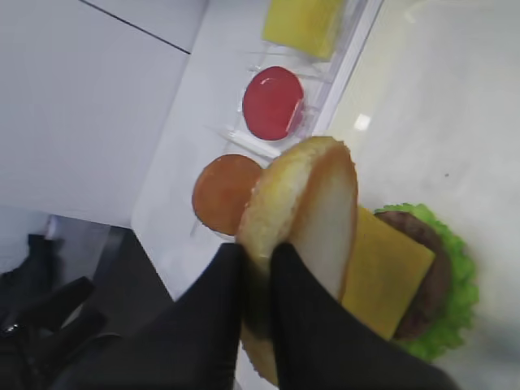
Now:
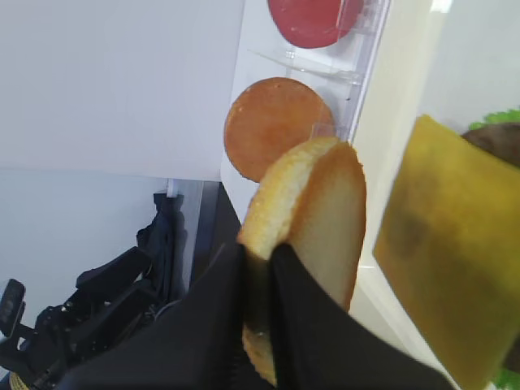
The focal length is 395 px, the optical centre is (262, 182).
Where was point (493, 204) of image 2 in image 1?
[391, 250]
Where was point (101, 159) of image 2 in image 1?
[13, 192]
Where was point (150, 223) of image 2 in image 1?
[18, 266]
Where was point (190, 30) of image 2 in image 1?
[130, 90]
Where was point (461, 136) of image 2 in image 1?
[373, 215]
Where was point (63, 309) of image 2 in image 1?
[11, 329]
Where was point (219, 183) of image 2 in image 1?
[128, 230]
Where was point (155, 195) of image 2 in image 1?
[30, 236]
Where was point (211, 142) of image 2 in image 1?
[128, 190]
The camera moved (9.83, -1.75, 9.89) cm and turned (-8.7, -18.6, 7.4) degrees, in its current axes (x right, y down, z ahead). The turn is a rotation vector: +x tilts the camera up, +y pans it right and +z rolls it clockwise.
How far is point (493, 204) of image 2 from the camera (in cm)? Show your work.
In image 1: (391, 250)
Lens distortion: small
Without the rotation = (391, 250) rotated by (8.7, 18.6, -7.4) degrees = (559, 167)
Parallax in x = 559 − 493 = 66 px
Pixels from centre = 559 − 262 = 297 px
Depth = (focal length × move right − pixels from centre × move ahead) ÷ parallax = (395 × 9.83 − 297 × 9.89) ÷ 66 = (3882.85 − 2937.33) ÷ 66 = 945.52 ÷ 66 = 14.3 cm
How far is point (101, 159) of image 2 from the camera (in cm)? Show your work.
In image 1: (13, 192)
Lens distortion: small
Without the rotation = (13, 192) rotated by (8.7, 18.6, -7.4) degrees = (165, 154)
Parallax in x = 165 − 101 = 64 px
Pixels from centre = 165 − 262 = -97 px
Depth = (focal length × move right − pixels from centre × move ahead) ÷ parallax = (395 × 9.83 − (-97) × 9.89) ÷ 64 = (3882.85 − (-959.33)) ÷ 64 = 4842.18 ÷ 64 = 75.7 cm
